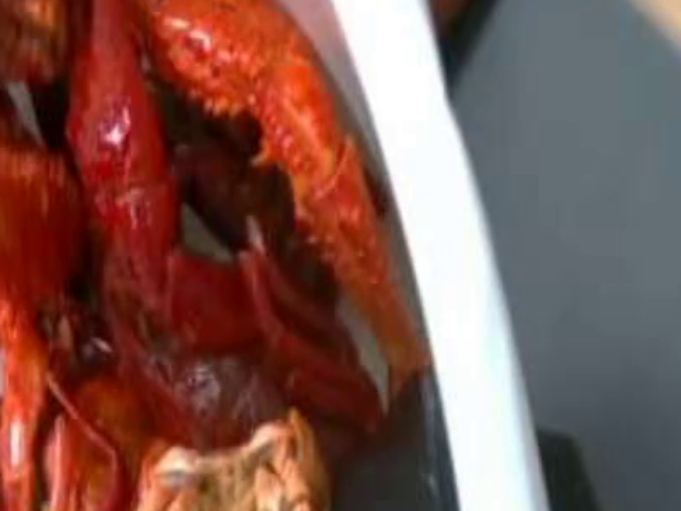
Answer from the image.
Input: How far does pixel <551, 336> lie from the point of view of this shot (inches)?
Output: 10.5 in.
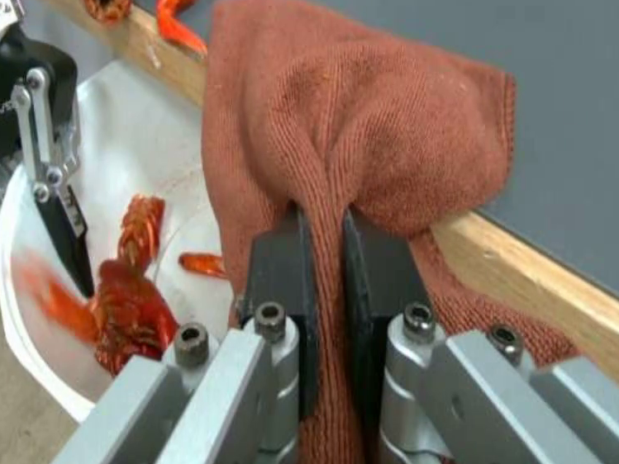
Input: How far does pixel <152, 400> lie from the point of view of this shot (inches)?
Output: 2.9 in.
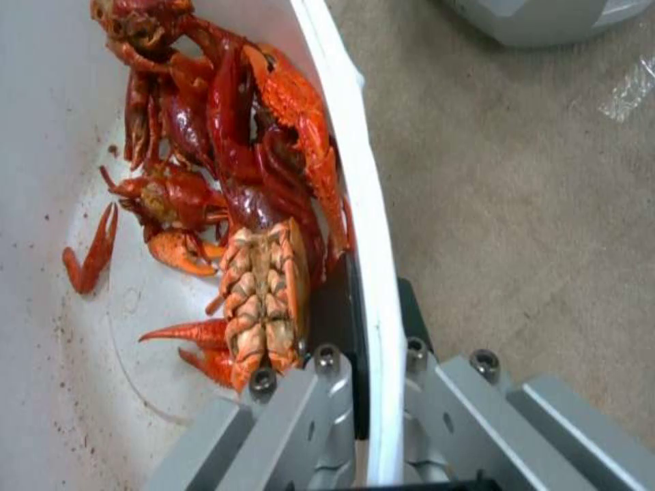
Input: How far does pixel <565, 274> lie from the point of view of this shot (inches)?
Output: 24.9 in.
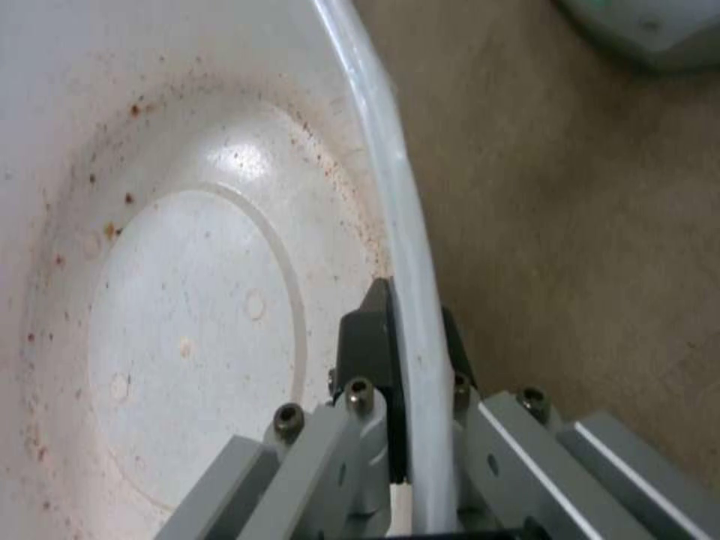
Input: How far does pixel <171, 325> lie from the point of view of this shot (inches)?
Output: 7.9 in.
